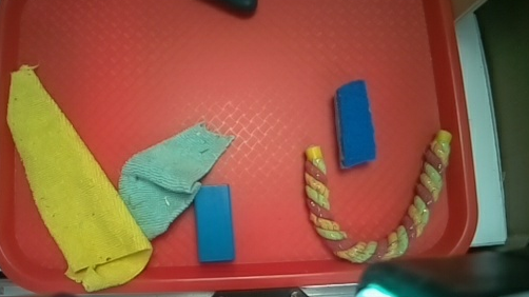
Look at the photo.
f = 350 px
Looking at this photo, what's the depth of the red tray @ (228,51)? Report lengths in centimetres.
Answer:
30.9 centimetres
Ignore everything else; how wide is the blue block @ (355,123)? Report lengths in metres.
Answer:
0.031 metres
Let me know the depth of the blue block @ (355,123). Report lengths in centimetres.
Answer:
28.9 centimetres
